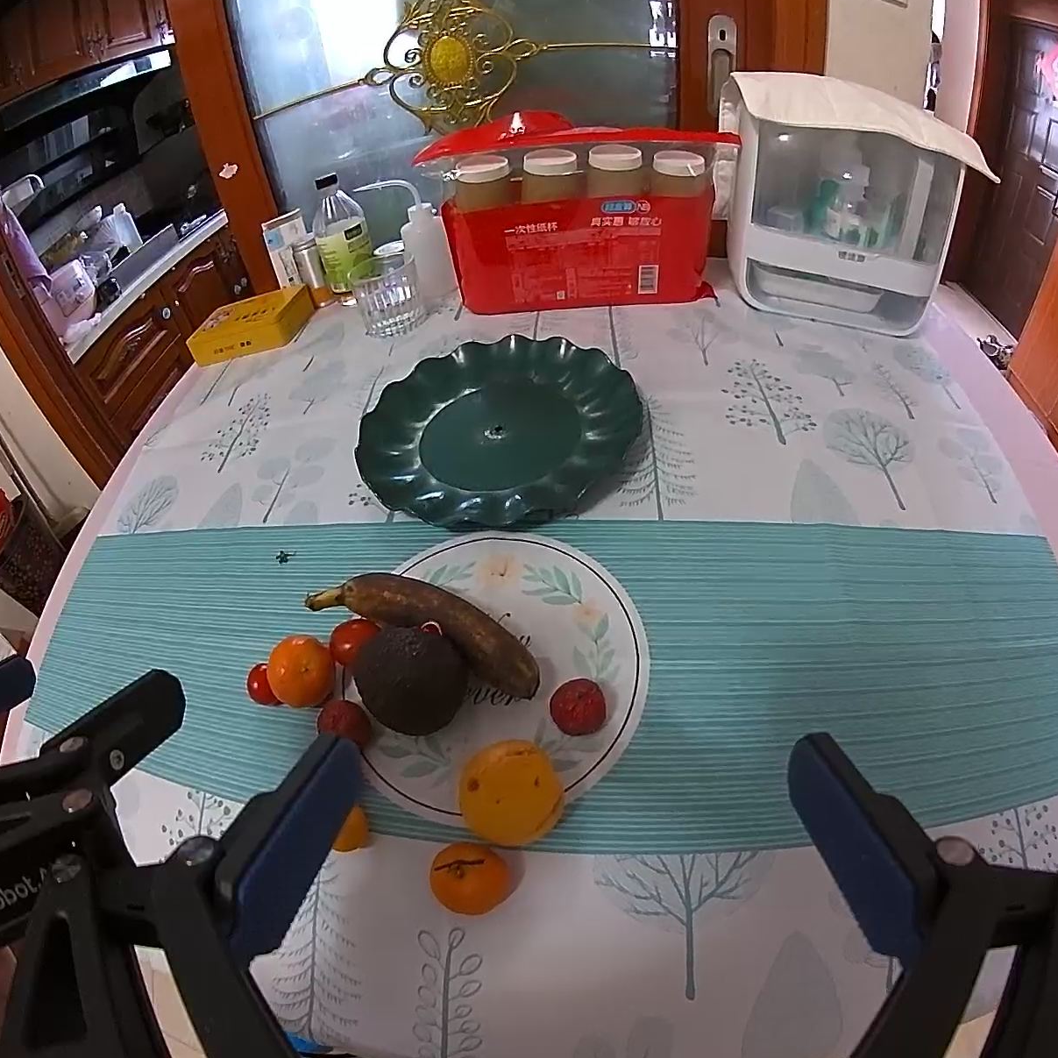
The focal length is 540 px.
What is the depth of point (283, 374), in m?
0.55
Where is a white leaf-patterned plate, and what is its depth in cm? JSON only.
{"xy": [617, 628], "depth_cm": 34.1}
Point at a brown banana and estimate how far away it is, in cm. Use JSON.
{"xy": [442, 619], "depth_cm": 31.4}
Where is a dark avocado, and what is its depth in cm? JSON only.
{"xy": [410, 681], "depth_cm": 27.5}
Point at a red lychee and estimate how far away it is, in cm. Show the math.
Location: (577, 705)
Edge pixels: (572, 678), (584, 736)
Span in the image = √((584 - 572)² + (736 - 678)²) = 59 px
Actual span ≈ 3.3 cm
Distance = focal length · actual span / span in the image = 540 · 3.3 / 59 = 30.2 cm
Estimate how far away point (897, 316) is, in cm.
51.2
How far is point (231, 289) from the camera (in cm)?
146.4
